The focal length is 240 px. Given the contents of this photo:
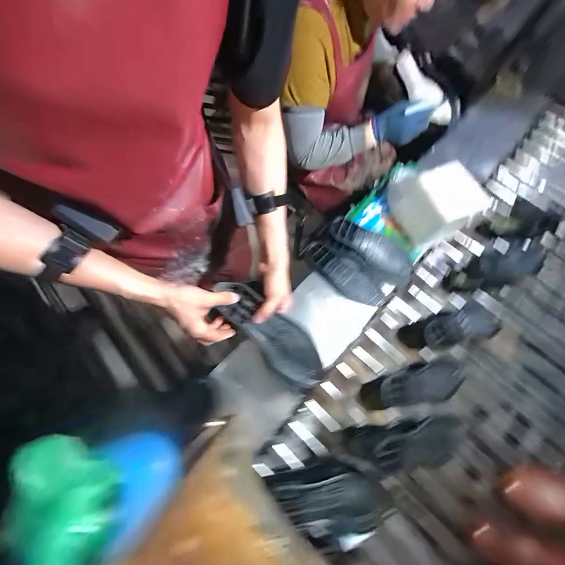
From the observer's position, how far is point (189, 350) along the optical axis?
1.340m

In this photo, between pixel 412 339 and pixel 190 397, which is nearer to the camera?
pixel 412 339

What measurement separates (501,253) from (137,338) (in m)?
1.566

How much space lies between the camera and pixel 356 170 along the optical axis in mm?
995

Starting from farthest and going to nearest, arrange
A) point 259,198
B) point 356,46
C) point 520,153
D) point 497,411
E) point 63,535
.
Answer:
point 520,153, point 497,411, point 356,46, point 259,198, point 63,535

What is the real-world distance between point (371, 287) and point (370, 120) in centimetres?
47.9

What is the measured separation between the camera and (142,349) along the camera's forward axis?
117.8 centimetres

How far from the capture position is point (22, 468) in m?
0.160

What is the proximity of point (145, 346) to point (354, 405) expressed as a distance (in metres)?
1.027

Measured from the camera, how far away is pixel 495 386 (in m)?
0.839

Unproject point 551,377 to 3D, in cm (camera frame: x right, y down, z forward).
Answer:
(87.8, 31.0, 78.5)

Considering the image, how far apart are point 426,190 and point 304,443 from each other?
94.8cm

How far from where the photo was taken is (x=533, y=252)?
32.92 inches

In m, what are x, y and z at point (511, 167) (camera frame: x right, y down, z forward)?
(0.962, -0.486, 1.013)

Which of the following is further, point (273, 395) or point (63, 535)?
point (273, 395)

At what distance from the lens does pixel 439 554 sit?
61.6cm

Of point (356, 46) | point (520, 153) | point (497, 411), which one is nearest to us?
point (356, 46)

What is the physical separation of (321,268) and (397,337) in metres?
0.334

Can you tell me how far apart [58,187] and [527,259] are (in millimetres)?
1214

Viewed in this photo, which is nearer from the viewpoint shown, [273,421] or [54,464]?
[54,464]

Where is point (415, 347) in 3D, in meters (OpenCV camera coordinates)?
(0.420, 0.204, 0.759)

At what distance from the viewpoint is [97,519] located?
0.165m

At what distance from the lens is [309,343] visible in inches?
21.25
